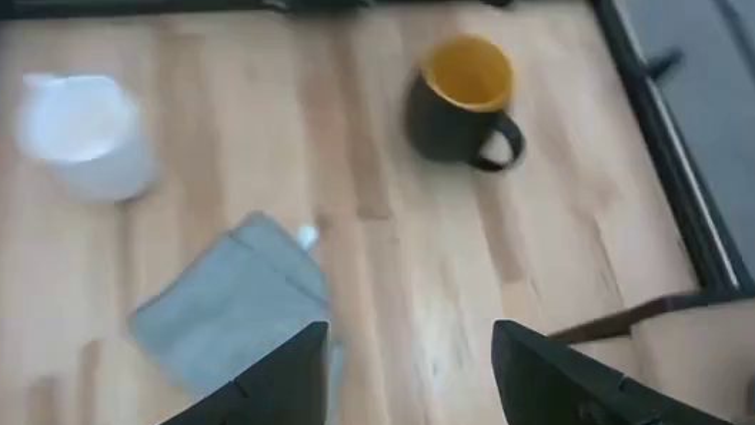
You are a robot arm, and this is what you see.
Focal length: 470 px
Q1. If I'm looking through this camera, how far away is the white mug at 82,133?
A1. Close to 382 millimetres.

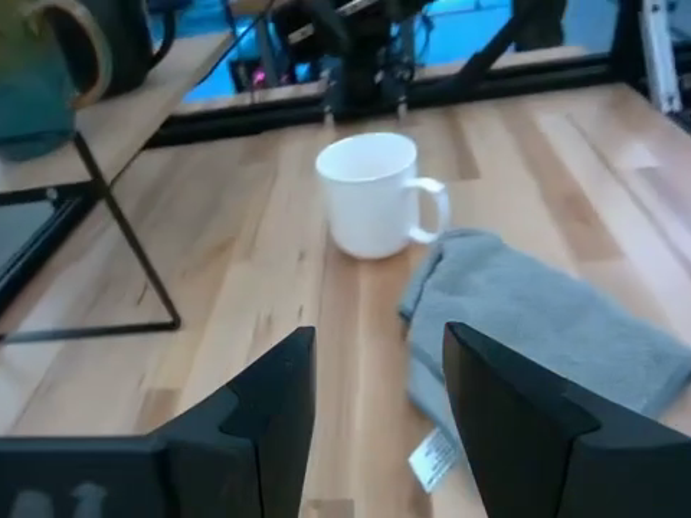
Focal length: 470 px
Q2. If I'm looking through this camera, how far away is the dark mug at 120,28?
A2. Close to 422 millimetres.

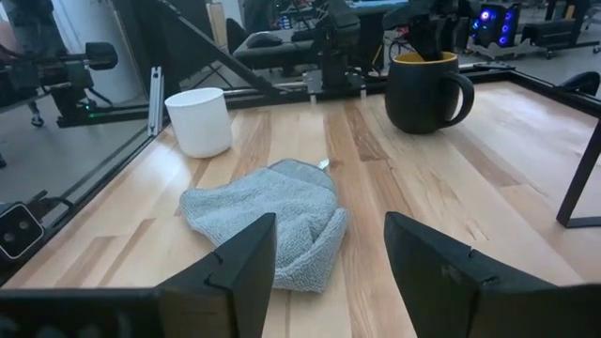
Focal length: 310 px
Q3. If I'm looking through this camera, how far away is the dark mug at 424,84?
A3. Close to 415 millimetres.

